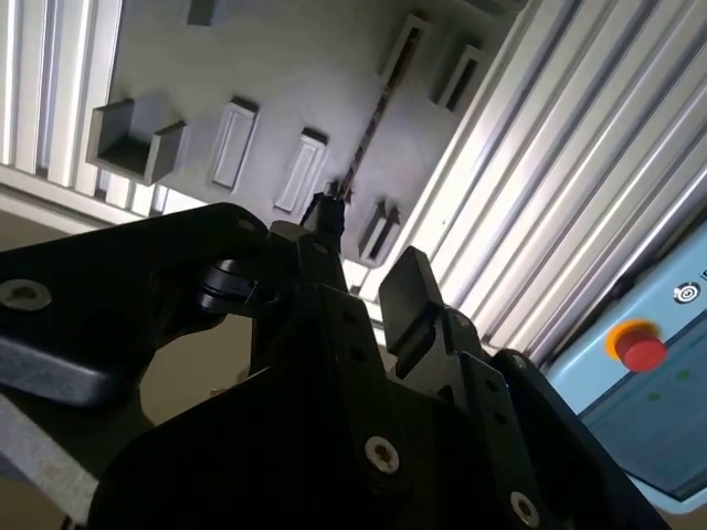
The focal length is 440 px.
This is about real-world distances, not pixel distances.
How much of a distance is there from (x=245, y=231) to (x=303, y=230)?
26mm

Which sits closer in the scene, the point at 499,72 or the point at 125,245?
the point at 125,245

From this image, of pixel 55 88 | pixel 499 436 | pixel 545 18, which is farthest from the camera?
pixel 55 88

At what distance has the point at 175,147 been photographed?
27.7 cm

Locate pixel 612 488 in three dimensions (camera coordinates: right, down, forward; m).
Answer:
(0.049, 0.042, 0.081)

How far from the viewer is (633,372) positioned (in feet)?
1.11

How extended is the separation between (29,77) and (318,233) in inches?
10.52

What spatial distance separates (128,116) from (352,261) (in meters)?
0.17

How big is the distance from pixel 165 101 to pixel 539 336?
33.1 cm

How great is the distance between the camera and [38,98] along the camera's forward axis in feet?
0.92

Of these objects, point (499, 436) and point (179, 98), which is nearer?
point (499, 436)

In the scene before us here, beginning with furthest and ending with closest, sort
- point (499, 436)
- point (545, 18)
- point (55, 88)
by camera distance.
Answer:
point (55, 88) → point (545, 18) → point (499, 436)

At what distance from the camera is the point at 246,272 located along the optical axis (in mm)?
98

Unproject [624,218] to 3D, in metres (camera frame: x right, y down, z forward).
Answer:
(0.196, -0.033, 0.312)

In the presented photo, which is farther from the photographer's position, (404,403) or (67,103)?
(67,103)

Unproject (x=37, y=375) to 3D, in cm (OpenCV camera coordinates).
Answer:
(-4.4, 1.6, 6.0)

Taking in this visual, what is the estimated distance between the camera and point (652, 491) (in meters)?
0.40

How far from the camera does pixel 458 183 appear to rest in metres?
0.30

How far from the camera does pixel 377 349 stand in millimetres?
83

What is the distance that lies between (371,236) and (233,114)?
116mm

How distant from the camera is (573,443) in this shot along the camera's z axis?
0.09m

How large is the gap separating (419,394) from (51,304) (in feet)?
0.22

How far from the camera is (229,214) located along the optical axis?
106 mm
